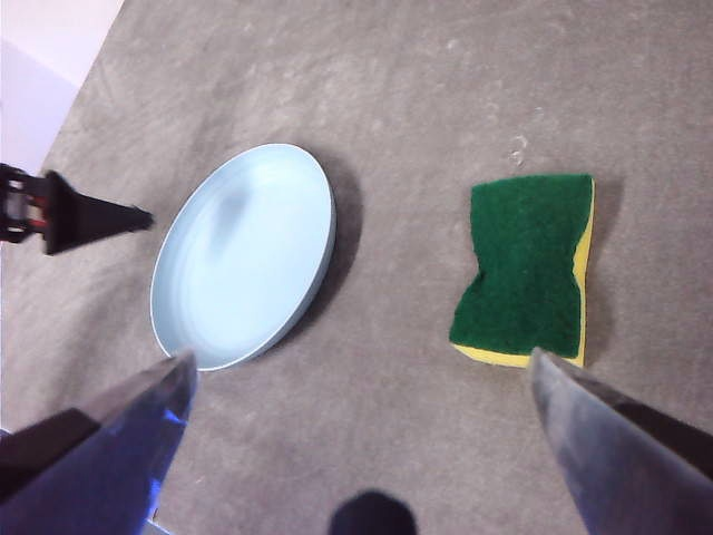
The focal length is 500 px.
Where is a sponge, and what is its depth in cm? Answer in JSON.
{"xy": [524, 303], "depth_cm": 25.5}
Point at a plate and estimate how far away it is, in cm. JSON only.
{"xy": [246, 250], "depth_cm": 43.7}
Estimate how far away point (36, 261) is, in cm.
68.2
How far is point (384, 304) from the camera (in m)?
0.343
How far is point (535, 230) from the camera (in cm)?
26.7
